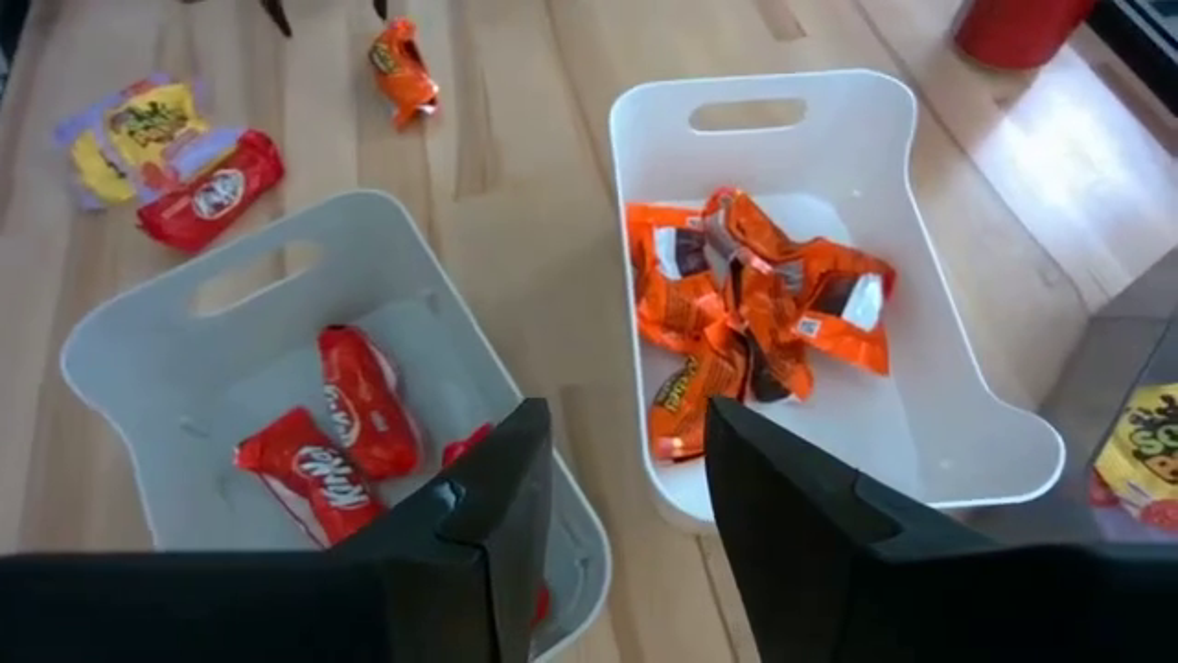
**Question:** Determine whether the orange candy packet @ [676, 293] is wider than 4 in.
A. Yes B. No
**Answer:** B. No

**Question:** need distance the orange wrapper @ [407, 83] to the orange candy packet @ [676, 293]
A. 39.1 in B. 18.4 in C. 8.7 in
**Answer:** C. 8.7 in

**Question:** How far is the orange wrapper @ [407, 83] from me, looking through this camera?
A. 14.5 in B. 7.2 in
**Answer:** A. 14.5 in

